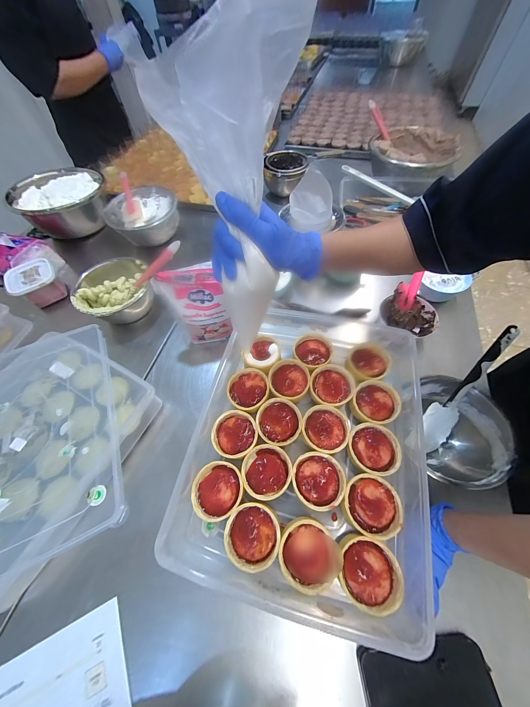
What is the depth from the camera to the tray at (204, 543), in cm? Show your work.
Opposite edges: (302, 312), (302, 625)
Physical size across the line of sight ≈ 44.7 cm
Apparent size = 625 - 312 = 313 px
Focal length ≈ 240 px
Distance = focal length * physical size / apparent size = 240 * 44.7 / 313 = 34.3 cm
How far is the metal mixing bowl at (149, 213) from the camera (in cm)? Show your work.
Opposite edges: (103, 214), (179, 215)
Physical size across the line of sight ≈ 21.9 cm
Apparent size = sqrt((179 - 103)^2 + (215 - 214)^2) = 76 px
Distance = focal length * physical size / apparent size = 240 * 21.9 / 76 = 69.2 cm
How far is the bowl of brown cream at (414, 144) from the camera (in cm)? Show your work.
Opposite edges: (368, 145), (460, 148)
Physical size across the line of sight ≈ 29.8 cm
Apparent size = sqrt((460 - 368)^2 + (148 - 145)^2) = 92 px
Distance = focal length * physical size / apparent size = 240 * 29.8 / 92 = 77.7 cm
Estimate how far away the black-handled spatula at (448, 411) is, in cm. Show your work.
Opposite edges: (513, 325), (425, 452)
Physical size across the line of sight ≈ 25.5 cm
Apparent size = sqrt((513 - 425)^2 + (452 - 325)^2) = 155 px
Distance = focal length * physical size / apparent size = 240 * 25.5 / 155 = 39.5 cm
